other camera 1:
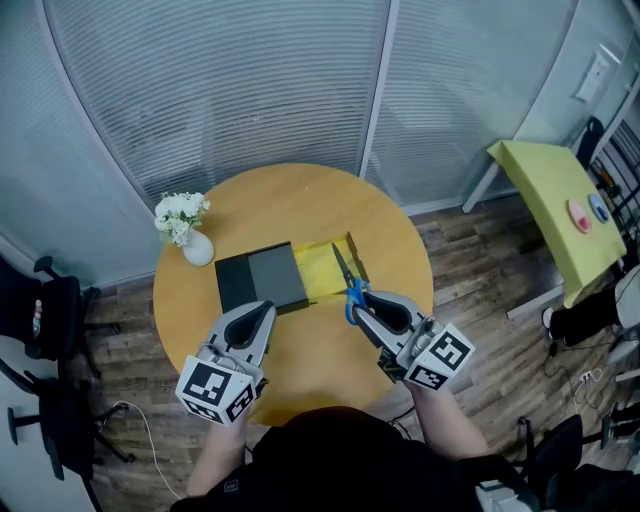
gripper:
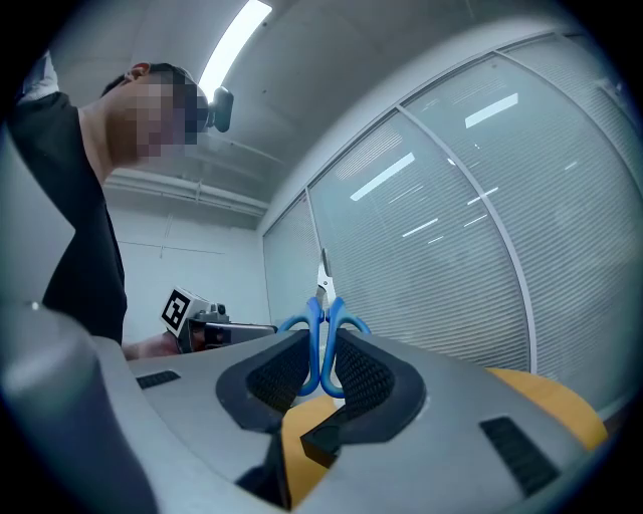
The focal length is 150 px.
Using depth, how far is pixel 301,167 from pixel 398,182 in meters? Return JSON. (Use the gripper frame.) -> {"estimate_m": 1.20}
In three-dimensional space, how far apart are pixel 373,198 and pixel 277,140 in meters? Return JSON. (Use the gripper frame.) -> {"estimate_m": 1.92}
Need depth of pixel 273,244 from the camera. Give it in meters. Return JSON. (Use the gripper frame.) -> {"estimate_m": 1.90}
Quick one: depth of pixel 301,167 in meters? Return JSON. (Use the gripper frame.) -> {"estimate_m": 1.61}
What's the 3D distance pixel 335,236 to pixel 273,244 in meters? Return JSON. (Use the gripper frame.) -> {"estimate_m": 1.04}
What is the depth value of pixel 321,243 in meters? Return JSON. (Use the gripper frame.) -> {"estimate_m": 1.27}
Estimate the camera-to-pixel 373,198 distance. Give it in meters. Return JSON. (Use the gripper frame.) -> {"estimate_m": 0.95}
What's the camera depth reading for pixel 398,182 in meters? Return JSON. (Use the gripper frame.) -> {"estimate_m": 0.83}
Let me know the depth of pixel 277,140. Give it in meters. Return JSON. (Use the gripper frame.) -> {"estimate_m": 1.89}
